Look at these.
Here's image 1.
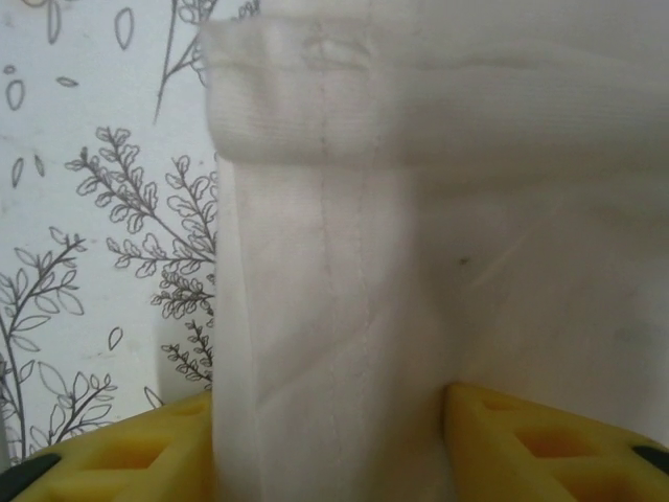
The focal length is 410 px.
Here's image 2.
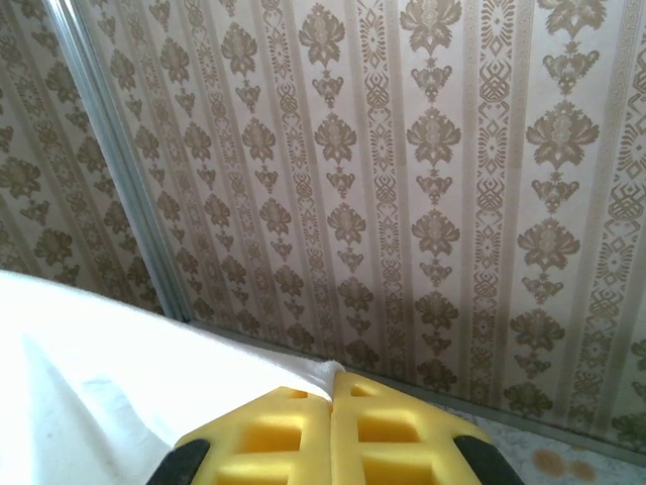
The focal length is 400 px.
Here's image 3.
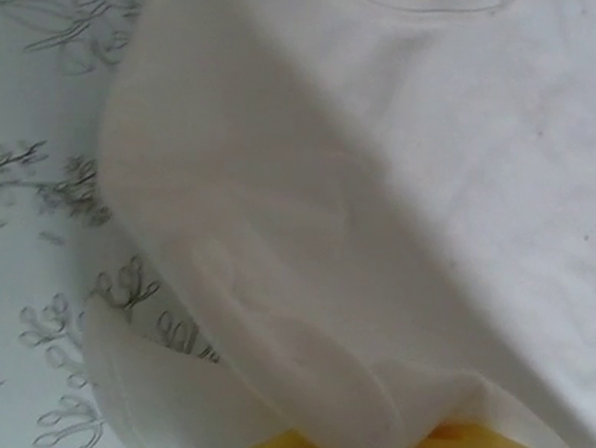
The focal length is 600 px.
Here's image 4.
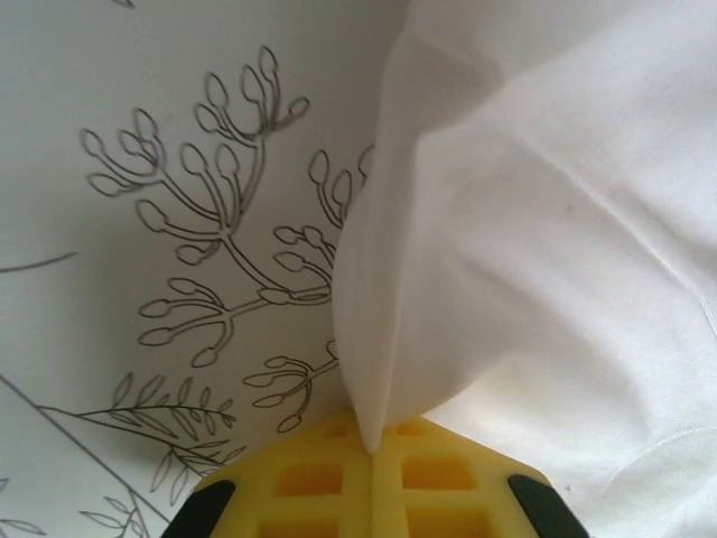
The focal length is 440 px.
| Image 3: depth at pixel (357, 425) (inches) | 3 |
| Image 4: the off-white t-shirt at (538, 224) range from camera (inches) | 4 |
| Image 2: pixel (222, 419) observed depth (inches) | 3 |
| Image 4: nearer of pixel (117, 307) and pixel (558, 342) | pixel (117, 307) |
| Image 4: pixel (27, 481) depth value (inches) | 3 |
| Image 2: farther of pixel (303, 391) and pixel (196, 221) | pixel (196, 221) |
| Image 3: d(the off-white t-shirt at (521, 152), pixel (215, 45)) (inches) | 5 |
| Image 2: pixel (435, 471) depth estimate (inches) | 2 |
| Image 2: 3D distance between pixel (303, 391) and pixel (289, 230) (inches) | 24 |
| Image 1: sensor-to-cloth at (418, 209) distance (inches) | 3 |
